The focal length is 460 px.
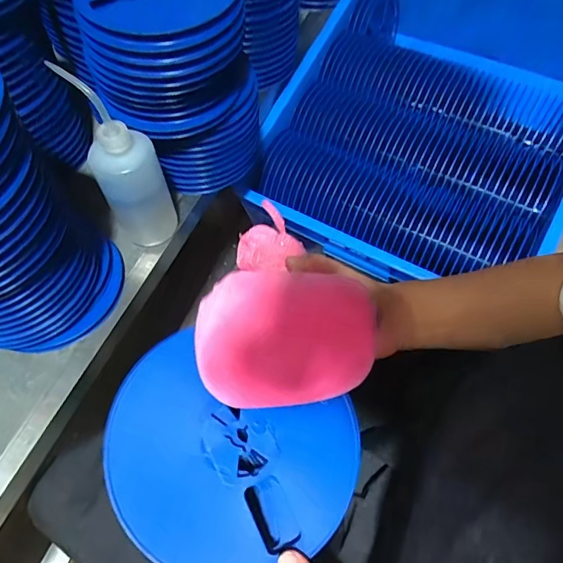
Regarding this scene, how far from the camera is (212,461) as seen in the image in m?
0.319

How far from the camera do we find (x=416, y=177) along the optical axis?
2.506ft

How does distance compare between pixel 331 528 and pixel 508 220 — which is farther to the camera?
pixel 508 220

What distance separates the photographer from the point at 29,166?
0.402 m

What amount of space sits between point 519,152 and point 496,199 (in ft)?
0.287

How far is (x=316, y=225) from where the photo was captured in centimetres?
70.1

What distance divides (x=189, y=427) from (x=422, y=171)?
1.969ft

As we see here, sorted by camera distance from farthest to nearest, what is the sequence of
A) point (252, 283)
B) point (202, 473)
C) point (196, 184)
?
point (196, 184) → point (202, 473) → point (252, 283)

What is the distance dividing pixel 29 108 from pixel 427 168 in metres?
0.586

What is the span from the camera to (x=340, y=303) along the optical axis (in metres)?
0.298

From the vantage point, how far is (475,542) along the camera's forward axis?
0.785 feet

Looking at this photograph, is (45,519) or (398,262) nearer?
(45,519)

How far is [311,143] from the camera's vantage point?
0.758m

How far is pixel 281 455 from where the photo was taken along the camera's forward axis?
32.9 centimetres

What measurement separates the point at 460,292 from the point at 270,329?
0.179m

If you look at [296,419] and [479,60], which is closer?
[296,419]

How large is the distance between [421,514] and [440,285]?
178mm

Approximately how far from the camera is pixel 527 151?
2.420 feet

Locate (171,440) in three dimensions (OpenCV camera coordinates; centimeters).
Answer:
(-7.6, 10.9, 31.9)

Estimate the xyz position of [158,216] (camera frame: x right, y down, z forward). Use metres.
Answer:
(-0.152, -0.080, 0.574)

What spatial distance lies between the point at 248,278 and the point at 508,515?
0.608 feet

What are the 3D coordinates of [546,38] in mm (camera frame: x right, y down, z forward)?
(470, -432, 825)

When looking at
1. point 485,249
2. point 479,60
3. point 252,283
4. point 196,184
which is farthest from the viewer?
point 479,60
